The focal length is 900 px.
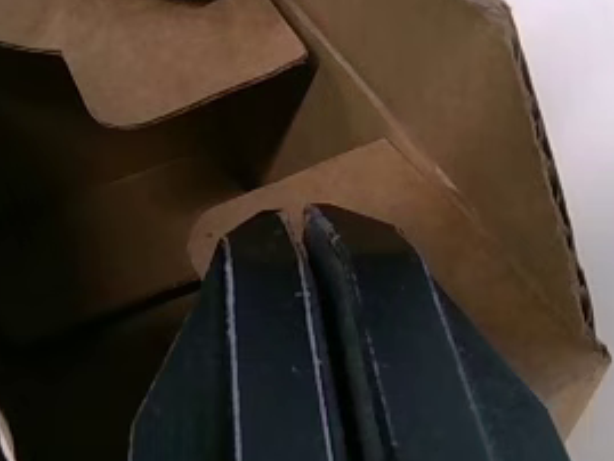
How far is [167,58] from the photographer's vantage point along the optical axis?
0.12 metres

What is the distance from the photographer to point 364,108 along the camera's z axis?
12.0 centimetres

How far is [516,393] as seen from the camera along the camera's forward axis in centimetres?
7.0

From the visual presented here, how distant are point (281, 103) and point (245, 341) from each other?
0.07 metres

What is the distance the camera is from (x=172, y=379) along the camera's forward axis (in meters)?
0.07

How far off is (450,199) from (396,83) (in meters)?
0.02

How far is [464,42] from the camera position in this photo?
9.8 centimetres

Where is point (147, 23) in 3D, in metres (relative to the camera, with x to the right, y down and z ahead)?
(-0.023, -0.029, 0.127)

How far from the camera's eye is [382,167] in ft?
0.37

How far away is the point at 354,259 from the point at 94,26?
0.218 ft

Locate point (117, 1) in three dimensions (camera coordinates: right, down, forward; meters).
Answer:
(-0.027, -0.033, 0.129)

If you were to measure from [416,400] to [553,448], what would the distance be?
0.035ft

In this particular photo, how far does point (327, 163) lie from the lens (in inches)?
4.57

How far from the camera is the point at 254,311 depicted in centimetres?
7.2

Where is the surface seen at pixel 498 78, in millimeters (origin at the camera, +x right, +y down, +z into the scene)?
(20, -16, 96)

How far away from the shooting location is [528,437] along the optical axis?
0.07 meters
